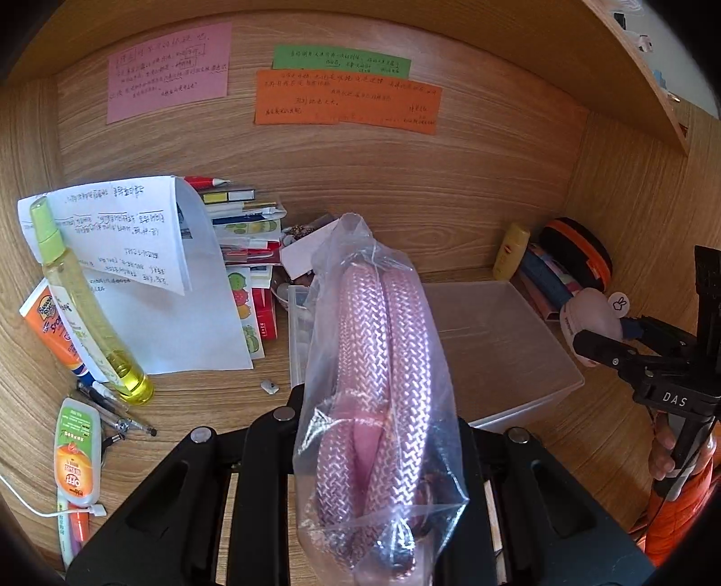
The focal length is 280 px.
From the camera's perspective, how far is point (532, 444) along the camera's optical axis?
6.1 cm

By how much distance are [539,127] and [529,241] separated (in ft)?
0.706

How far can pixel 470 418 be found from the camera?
9.40 inches

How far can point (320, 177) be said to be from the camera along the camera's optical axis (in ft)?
0.955

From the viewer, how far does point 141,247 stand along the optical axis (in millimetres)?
116

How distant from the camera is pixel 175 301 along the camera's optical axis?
0.190 metres

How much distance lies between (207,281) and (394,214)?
24.4 centimetres

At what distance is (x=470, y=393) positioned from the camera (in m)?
0.263

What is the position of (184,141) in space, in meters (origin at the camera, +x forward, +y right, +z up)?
(0.214, -0.184, 0.156)

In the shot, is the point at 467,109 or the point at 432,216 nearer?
the point at 467,109

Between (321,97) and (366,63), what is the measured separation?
2.41 inches

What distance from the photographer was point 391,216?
1.141 feet

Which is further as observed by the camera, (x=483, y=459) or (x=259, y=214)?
(x=259, y=214)

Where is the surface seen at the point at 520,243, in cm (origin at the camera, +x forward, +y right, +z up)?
(37.4, 24.8, 7.4)

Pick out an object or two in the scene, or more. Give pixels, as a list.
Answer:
- clear plastic box (500,343)
- yellow spray bottle (86,307)

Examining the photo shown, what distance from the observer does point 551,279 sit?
350 mm

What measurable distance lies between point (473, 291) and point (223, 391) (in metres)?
0.286

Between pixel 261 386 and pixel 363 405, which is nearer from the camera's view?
pixel 363 405
